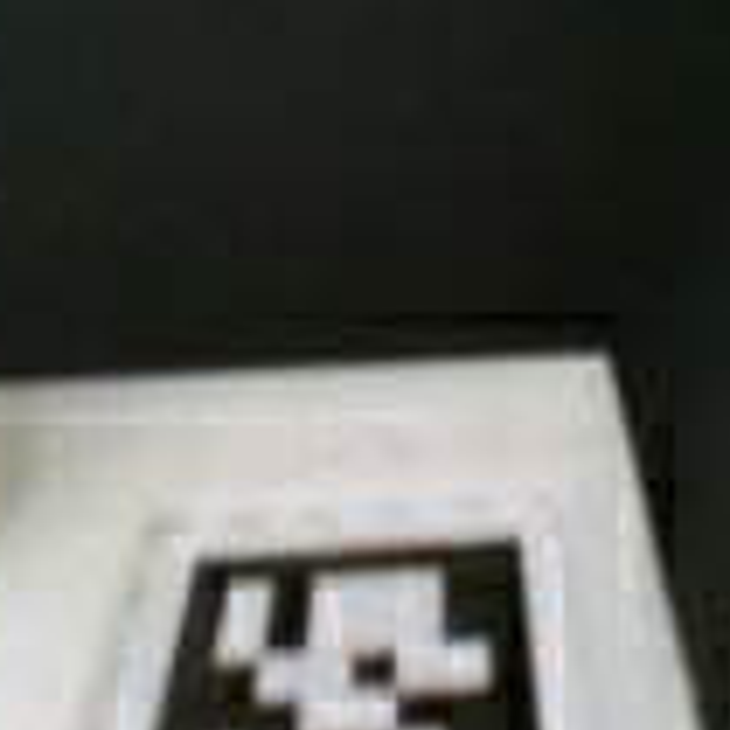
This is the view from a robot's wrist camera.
i need the depth for the point at (677, 52)
(in cm) Answer: 9.5 cm from the camera.
How far from the point at (455, 295) is the point at (677, 52), in cm? Answer: That's roughly 2.3 cm.
Range to the point at (455, 295), in cm? Answer: The point at (455, 295) sits about 10.0 cm away.
how far apart the point at (302, 135) and the point at (225, 225)
(in cm) Answer: About 0.8 cm apart.
